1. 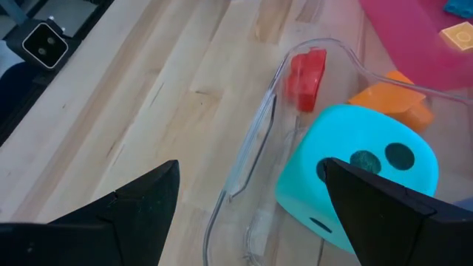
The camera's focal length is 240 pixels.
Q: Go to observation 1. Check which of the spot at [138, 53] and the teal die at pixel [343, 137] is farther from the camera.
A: The spot at [138, 53]
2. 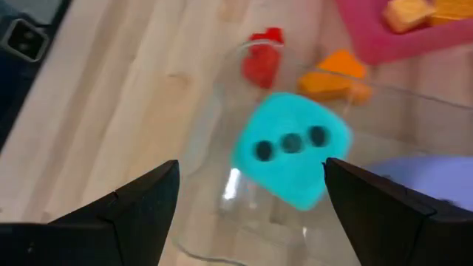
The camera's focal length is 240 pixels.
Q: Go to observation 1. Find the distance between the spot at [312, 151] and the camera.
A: About 152mm
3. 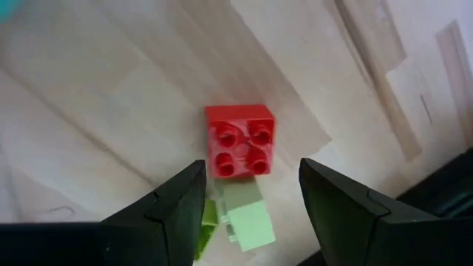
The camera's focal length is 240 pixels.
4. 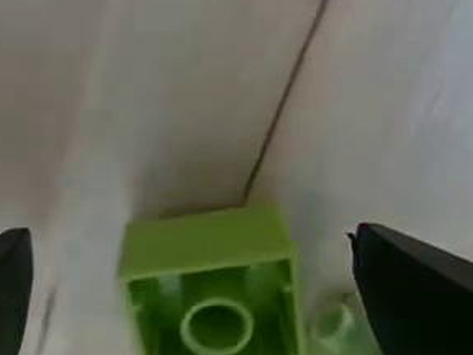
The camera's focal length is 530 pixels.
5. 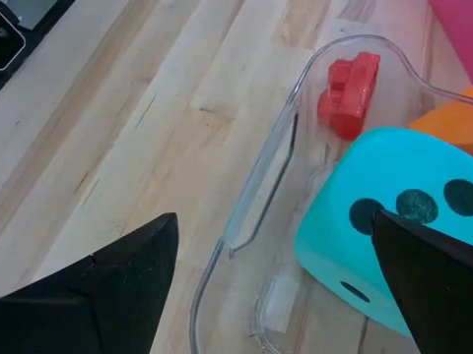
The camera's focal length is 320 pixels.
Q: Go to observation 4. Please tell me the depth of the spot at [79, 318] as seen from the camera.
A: About 122mm
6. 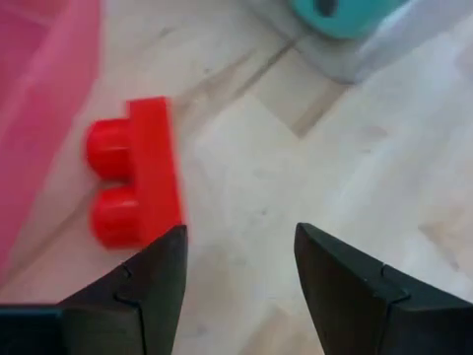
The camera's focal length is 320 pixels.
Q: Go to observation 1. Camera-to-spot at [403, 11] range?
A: About 242mm
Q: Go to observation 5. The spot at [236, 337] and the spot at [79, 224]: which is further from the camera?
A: The spot at [79, 224]
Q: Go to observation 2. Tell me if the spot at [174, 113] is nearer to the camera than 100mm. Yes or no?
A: No
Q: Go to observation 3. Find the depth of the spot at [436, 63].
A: About 133mm
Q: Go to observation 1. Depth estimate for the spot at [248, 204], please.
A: About 224mm
